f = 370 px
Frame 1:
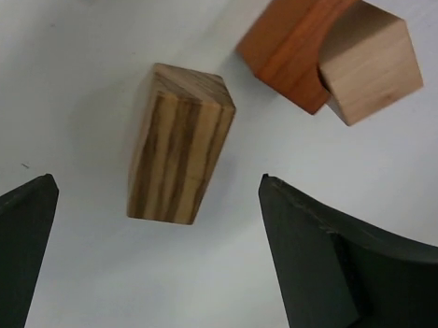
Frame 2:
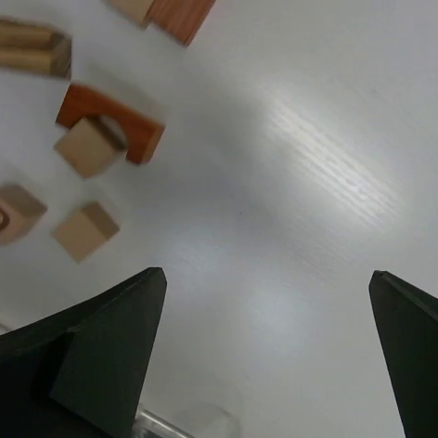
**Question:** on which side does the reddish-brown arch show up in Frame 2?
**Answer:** left

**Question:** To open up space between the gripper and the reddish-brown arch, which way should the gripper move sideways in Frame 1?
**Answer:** left

